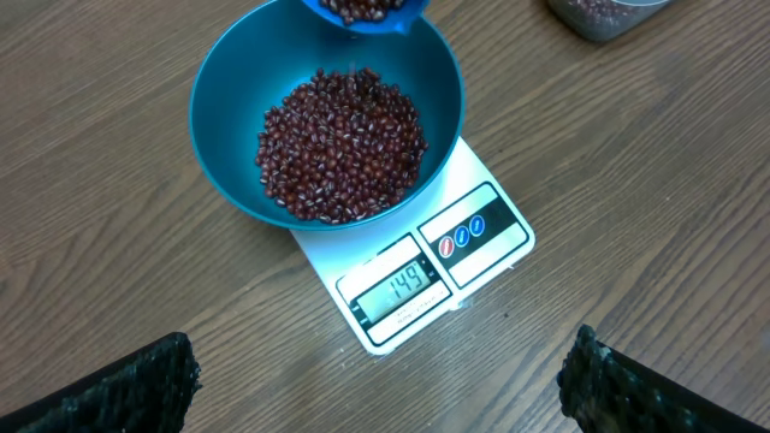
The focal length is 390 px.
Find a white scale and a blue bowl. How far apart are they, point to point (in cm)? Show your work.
White scale: at (402, 265), depth: about 29.1 cm
Blue bowl: at (282, 42), depth: about 28.2 cm
Gap across the image: about 18.5 cm
Depth gap = 29.1 - 28.2 = 0.9 cm
Straight-line distance = sqrt(gap across the image^2 + depth gap^2) = sqrt(18.5^2 + 0.9^2) = 18.5 cm
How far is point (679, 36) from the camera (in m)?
0.36
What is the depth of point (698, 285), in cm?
29.7
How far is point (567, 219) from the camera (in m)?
0.32
